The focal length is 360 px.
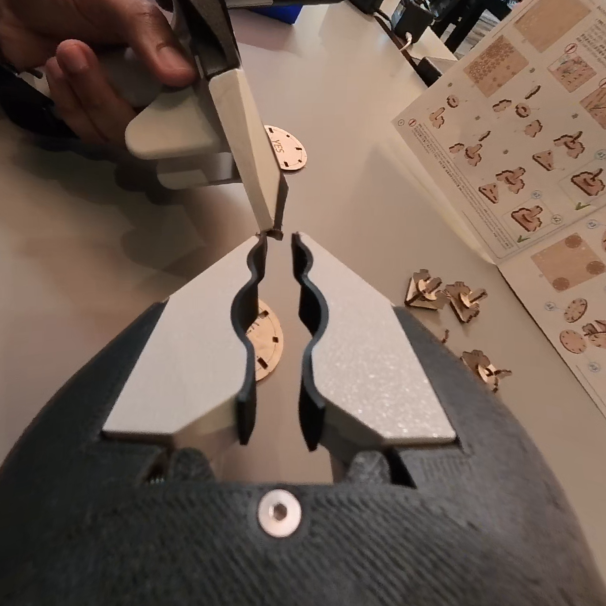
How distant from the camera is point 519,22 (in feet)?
0.965

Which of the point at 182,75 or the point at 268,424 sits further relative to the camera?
the point at 268,424

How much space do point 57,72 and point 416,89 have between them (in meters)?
0.477

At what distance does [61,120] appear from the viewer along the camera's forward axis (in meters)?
0.176

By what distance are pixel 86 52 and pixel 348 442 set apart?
0.621 ft

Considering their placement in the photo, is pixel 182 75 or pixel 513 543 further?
pixel 182 75

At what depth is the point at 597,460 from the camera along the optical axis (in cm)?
27.2

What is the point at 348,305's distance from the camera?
0.314 feet

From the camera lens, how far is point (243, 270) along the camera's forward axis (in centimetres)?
10.7

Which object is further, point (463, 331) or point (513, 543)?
point (463, 331)

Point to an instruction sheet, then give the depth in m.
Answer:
(592,187), 0.292 m

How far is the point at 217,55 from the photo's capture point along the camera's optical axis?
5.16 inches

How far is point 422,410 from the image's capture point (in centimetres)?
7.2

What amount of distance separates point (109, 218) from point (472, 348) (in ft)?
0.850

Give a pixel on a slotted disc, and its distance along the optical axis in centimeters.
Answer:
(266, 343), 19.7 centimeters

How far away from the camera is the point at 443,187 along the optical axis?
350mm

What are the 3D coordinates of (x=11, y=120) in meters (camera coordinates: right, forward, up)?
(-0.173, 0.191, 0.108)

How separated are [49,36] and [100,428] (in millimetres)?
207

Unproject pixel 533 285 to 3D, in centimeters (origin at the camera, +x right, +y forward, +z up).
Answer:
(19.8, 32.2, 1.7)
